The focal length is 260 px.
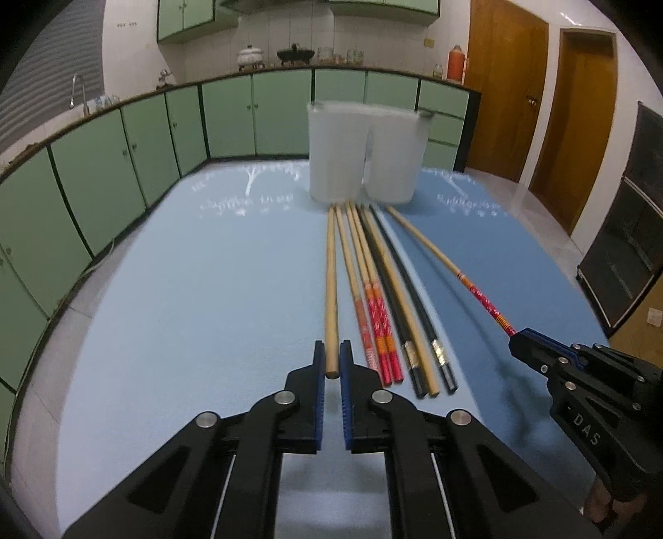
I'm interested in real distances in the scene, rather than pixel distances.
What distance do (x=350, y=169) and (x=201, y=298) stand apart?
0.720 ft

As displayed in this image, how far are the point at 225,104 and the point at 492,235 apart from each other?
6.824 ft

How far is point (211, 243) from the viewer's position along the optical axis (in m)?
0.25

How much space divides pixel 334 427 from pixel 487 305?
0.486ft

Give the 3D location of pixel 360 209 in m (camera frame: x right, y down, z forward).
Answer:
(0.035, -0.090, 0.305)

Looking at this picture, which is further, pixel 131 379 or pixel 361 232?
pixel 361 232

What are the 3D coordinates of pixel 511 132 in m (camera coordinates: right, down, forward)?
(1.773, -1.481, 1.710)

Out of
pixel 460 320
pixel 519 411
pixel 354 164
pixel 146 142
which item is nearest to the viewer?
pixel 519 411

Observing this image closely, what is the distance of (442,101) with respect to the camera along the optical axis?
131.8cm

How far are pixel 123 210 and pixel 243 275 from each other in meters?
1.44

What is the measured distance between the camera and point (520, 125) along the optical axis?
5.330 feet

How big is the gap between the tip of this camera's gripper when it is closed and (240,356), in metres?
0.07

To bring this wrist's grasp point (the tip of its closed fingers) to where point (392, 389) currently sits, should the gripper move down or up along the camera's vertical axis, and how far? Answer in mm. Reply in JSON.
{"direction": "down", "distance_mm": 35}

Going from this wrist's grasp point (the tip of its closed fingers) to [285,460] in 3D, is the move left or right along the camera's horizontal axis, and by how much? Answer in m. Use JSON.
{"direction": "left", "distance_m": 0.026}

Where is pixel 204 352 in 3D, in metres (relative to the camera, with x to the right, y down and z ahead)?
(-0.092, 0.051, 0.163)

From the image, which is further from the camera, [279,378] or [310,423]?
[279,378]

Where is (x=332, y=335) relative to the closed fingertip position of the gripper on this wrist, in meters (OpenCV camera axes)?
(0.001, -0.005, 0.010)

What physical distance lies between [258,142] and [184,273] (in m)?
1.93

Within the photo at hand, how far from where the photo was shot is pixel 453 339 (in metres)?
0.18

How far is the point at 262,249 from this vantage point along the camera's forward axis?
0.800ft

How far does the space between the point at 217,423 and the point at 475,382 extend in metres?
0.17

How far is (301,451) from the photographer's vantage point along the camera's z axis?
6.6 cm

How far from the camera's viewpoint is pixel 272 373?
156mm

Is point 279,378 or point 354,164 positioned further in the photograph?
point 354,164

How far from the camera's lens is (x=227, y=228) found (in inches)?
10.60

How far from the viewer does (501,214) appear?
1.104 feet

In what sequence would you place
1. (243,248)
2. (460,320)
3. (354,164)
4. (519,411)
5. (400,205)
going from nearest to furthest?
(519,411), (460,320), (243,248), (354,164), (400,205)
